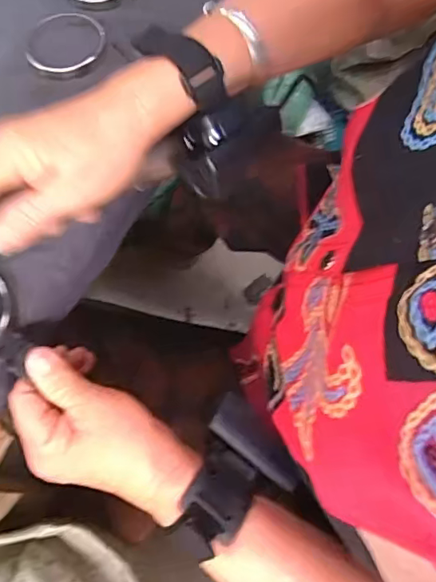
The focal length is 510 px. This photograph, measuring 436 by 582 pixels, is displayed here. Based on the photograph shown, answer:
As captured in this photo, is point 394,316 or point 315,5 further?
point 315,5

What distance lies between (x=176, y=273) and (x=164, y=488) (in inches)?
21.79

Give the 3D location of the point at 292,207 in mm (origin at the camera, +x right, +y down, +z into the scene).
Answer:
(70, -84, 497)

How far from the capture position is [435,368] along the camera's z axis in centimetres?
21.8

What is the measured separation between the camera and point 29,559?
1.759 feet

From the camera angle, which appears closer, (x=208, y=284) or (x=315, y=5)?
(x=315, y=5)

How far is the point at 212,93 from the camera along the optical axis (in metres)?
0.285

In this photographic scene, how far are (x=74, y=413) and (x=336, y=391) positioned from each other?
0.158 meters

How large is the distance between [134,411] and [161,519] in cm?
6.3

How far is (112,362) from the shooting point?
0.406 m

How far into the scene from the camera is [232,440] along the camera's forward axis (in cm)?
35.3

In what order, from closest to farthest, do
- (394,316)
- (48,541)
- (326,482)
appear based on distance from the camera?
1. (394,316)
2. (326,482)
3. (48,541)

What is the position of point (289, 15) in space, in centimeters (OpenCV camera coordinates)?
(4.4, -17.1, 29.7)

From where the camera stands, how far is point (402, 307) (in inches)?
9.40

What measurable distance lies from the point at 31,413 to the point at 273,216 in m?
0.291

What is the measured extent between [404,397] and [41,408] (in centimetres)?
21.3

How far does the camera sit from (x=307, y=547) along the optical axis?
323mm

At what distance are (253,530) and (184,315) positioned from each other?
54.7 cm

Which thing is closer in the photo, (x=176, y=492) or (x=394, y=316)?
(x=394, y=316)

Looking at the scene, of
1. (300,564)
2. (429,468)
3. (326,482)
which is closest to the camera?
(429,468)

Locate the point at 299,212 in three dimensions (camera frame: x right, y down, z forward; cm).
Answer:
(7.6, -8.0, 49.8)

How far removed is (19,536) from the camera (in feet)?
1.779

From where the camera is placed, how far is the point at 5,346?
32.8cm
